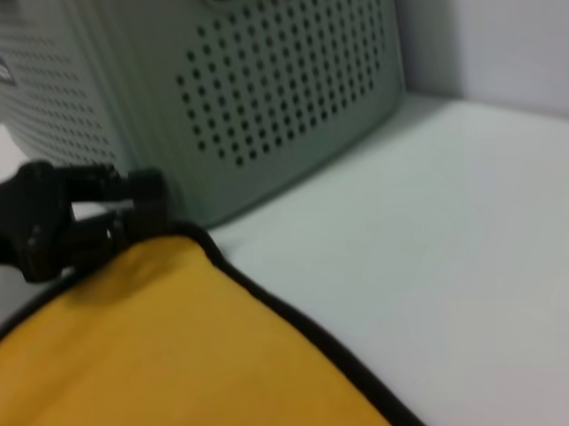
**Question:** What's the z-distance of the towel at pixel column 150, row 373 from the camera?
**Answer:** Roughly 28.9 cm.

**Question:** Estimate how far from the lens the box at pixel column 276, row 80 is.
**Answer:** 40.8 cm from the camera.

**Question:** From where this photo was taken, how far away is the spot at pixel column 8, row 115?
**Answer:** Depth: 51.0 cm.

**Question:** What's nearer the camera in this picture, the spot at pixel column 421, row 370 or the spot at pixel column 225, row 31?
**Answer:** The spot at pixel column 421, row 370 is nearer.

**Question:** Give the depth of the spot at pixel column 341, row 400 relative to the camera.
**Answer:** Depth: 25.4 cm.

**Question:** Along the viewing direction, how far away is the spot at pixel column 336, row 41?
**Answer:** Its depth is about 42.9 cm.

